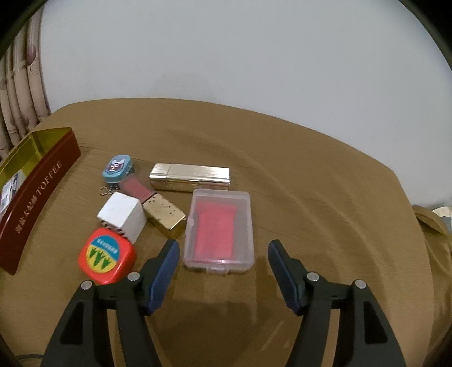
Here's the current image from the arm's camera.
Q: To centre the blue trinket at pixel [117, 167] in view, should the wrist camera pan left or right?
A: left
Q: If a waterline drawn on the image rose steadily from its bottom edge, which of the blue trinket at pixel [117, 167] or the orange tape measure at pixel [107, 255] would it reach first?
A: the orange tape measure
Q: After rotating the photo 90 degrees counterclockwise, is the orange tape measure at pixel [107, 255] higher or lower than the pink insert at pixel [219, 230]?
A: lower
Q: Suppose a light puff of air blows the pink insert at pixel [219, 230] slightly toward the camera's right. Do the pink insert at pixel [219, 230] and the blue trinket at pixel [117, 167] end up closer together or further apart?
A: further apart
